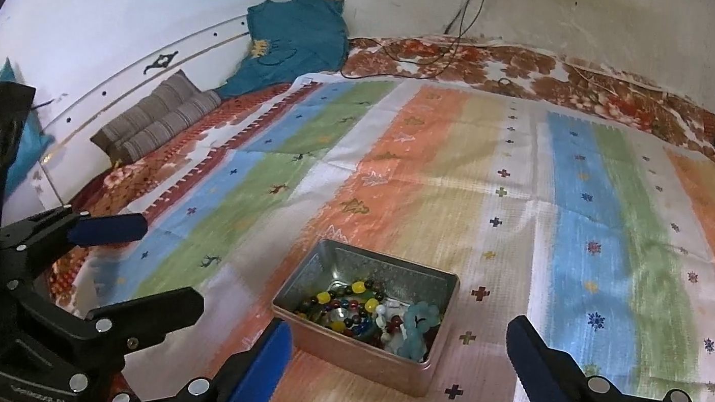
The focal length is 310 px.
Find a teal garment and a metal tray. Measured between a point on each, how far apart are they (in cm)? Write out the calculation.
Teal garment: at (304, 32), depth: about 88.8 cm
Metal tray: at (333, 261), depth: about 31.4 cm
Difference in the image plane: about 81.4 cm
Depth difference = 88.8 - 31.4 = 57.4 cm
Total distance = sqrt(difference in the image plane^2 + depth difference^2) = sqrt(81.4^2 + 57.4^2) = 99.6 cm
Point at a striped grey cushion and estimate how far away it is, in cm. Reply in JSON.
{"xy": [177, 89], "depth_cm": 69.3}
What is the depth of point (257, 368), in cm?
8.3
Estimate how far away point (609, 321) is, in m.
0.28
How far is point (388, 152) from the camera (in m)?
0.52
